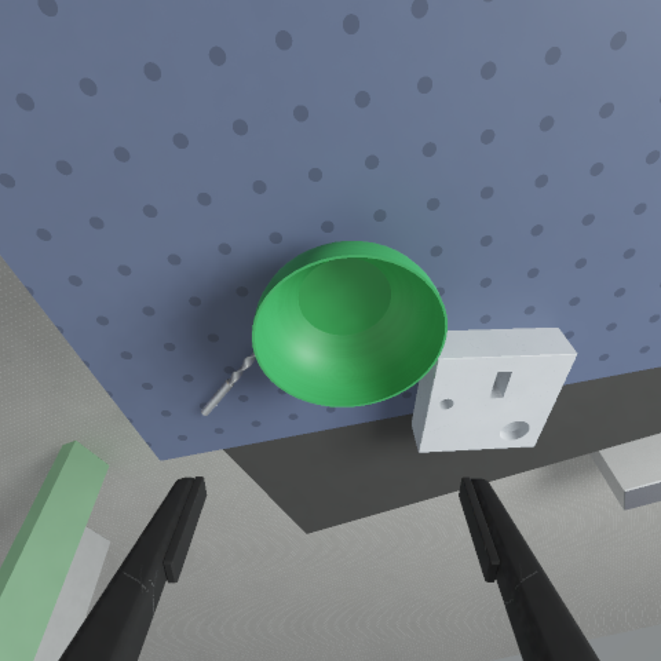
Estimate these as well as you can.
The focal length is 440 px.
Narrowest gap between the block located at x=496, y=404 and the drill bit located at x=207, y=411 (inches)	4 inches
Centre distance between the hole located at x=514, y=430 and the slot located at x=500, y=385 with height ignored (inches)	2 inches
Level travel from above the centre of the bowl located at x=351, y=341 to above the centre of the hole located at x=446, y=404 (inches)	4 inches
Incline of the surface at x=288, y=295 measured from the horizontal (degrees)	37°
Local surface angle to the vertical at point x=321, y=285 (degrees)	90°
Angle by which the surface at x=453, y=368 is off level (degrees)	0°
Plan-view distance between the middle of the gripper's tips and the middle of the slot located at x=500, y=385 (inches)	6 inches
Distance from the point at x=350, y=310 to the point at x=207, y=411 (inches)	5 inches
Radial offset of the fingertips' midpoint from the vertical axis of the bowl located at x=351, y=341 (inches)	2 inches
